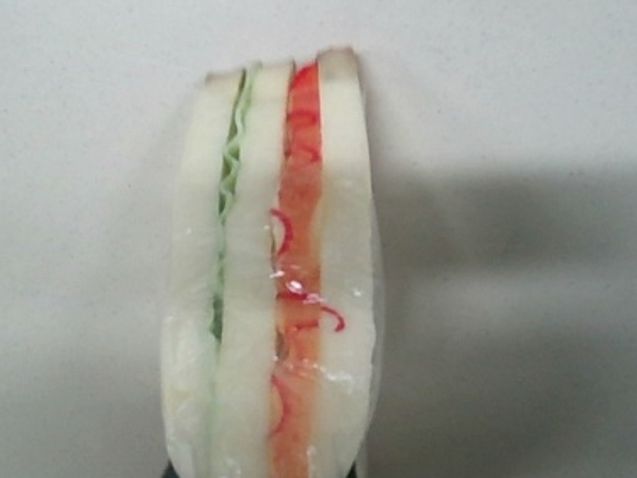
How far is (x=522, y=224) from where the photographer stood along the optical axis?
205 millimetres

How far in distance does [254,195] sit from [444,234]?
76mm

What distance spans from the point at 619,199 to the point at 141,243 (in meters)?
0.15

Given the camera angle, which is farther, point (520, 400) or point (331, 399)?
point (520, 400)

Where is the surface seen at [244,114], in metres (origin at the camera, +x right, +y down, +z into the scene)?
(-0.019, -0.033, 0.176)

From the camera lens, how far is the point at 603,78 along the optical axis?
0.19 m

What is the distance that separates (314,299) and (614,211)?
0.368 ft

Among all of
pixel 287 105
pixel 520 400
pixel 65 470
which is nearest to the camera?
pixel 287 105

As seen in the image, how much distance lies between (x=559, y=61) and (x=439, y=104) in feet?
0.12

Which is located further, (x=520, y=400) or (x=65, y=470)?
(x=65, y=470)

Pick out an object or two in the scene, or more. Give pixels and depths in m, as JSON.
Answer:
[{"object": "sandwich", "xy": [273, 366], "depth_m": 0.135}]

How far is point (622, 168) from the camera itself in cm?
19.9

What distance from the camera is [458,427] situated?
22.4 cm

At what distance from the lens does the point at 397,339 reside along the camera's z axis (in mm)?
217

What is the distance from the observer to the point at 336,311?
0.14m

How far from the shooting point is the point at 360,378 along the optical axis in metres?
0.14

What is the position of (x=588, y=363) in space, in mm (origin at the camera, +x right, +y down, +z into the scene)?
(89, 41, 215)

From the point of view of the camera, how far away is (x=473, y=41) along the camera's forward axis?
0.19 meters
